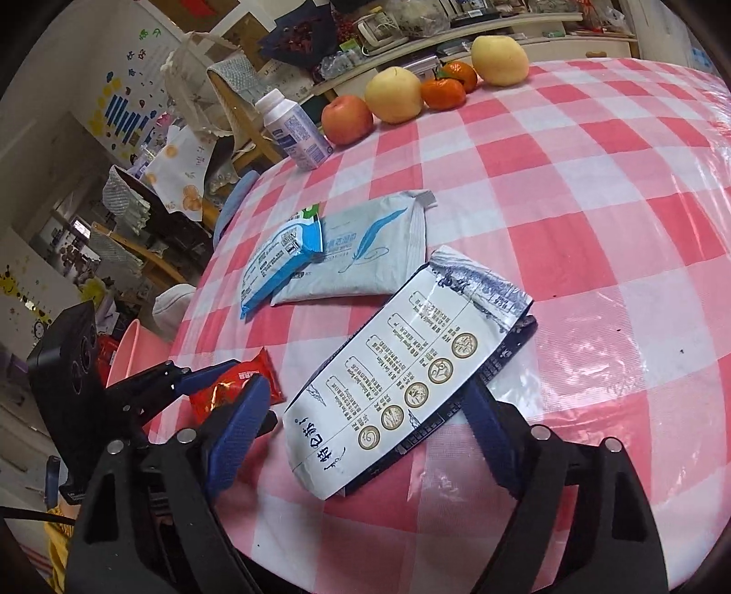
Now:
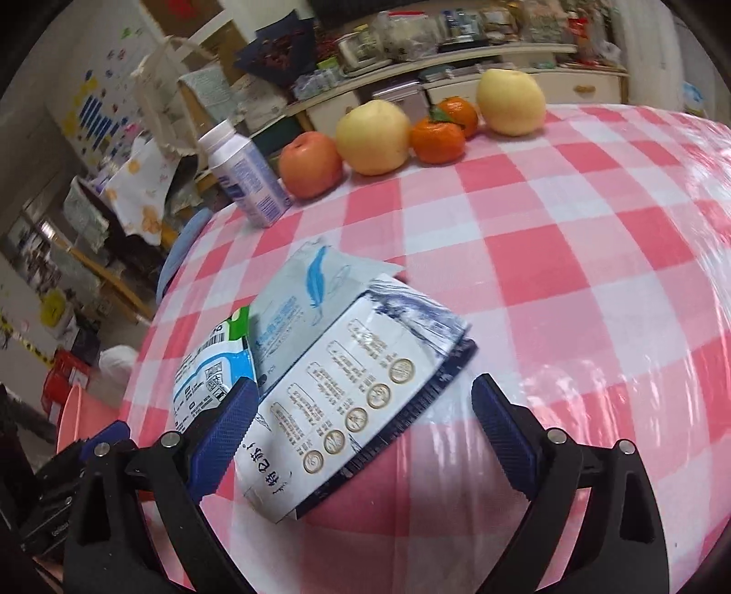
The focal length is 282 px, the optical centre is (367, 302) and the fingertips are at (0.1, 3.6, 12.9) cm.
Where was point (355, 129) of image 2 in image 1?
[379, 88]
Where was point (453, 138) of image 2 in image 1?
[454, 89]
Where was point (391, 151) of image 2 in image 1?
[409, 102]
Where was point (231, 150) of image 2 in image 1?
[283, 109]
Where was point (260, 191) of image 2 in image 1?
[308, 139]
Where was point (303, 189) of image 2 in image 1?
[342, 137]
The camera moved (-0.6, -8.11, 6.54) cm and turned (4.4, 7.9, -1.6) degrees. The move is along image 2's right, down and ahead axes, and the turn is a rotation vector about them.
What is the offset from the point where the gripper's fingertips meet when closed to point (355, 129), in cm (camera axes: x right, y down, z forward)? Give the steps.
Same point in image 1: (379, 88)
Lens distortion: too large to triangulate
Depth ≈ 23.5 cm
Right of the camera ≈ -1.2 cm
Down from the camera ≈ -16.7 cm
Offset = (right, down, depth) - fingertips = (-1.2, -16.7, 23.5) - (0.1, 3.6, 12.9) = (-1.3, -20.3, 10.6) cm
Would closing now pinch that exact spot? no
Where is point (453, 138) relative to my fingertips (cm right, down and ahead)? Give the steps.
Same point in image 1: (454, 89)
Lens distortion: too large to triangulate
Depth ≈ 22.4 cm
Right of the camera ≈ 8.1 cm
Down from the camera ≈ -15.5 cm
Offset = (right, down, depth) - fingertips = (8.1, -15.5, 22.4) - (0.1, 3.6, 12.9) = (8.0, -19.1, 9.5) cm
Would closing now pinch that exact spot? no
